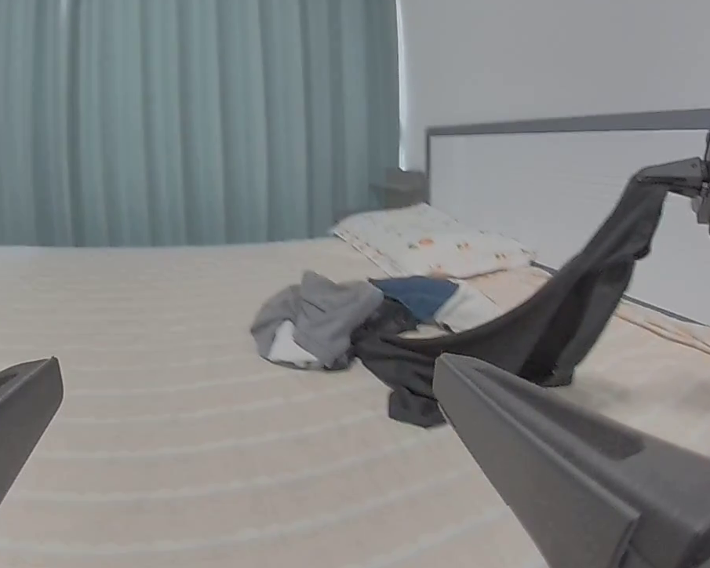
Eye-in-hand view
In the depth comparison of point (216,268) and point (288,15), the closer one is point (216,268).
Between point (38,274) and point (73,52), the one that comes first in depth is point (38,274).
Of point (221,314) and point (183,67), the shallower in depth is point (221,314).
